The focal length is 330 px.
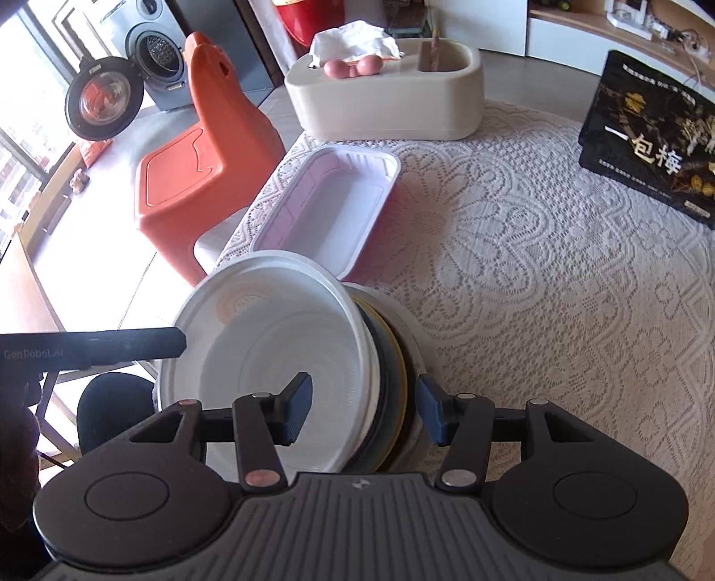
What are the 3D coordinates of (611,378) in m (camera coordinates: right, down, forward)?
(0.228, 0.068, 0.235)

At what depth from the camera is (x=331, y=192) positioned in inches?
14.96

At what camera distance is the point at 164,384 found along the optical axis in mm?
183

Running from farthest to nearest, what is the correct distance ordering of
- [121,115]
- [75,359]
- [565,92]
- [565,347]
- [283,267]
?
[121,115], [565,92], [565,347], [283,267], [75,359]

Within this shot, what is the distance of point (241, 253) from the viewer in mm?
377

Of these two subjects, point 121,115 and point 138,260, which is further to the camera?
point 121,115

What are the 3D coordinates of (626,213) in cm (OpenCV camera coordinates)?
(31.2, -10.6, 29.0)

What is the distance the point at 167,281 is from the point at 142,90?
1.410m

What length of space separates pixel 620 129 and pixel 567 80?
3.929ft

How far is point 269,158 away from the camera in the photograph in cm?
64.3

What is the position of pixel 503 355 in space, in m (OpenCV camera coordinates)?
(0.124, 0.046, 0.270)

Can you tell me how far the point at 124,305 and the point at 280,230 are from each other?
1020 mm

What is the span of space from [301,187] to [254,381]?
0.811ft

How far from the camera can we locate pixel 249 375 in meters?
0.200

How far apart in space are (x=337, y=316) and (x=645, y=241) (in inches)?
13.87

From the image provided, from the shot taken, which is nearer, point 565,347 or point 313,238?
point 565,347

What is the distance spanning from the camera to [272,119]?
120.4cm

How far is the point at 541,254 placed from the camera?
29.7cm

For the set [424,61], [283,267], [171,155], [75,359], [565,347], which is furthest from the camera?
[171,155]

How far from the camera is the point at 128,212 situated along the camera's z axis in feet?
4.143

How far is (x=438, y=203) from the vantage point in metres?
0.345

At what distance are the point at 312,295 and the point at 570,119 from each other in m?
0.456

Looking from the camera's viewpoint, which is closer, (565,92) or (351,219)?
(351,219)
